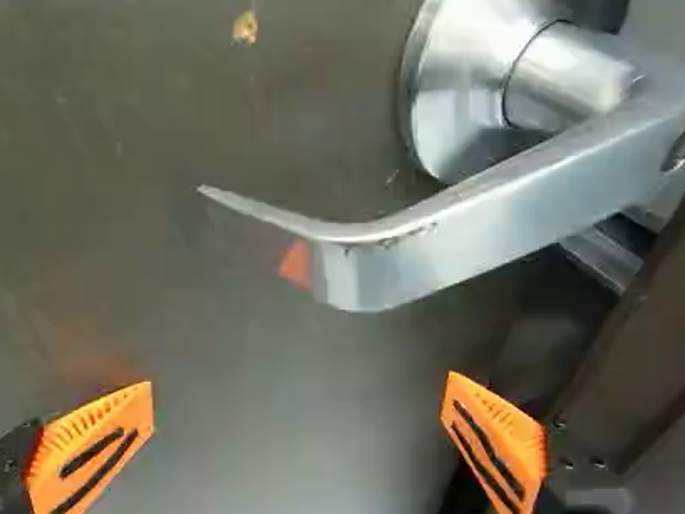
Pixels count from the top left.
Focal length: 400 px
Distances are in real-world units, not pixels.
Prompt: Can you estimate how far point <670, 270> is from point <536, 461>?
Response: 12.1 cm

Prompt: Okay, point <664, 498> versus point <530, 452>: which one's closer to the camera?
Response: point <530, 452>

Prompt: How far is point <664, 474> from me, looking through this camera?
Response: 21.7 cm

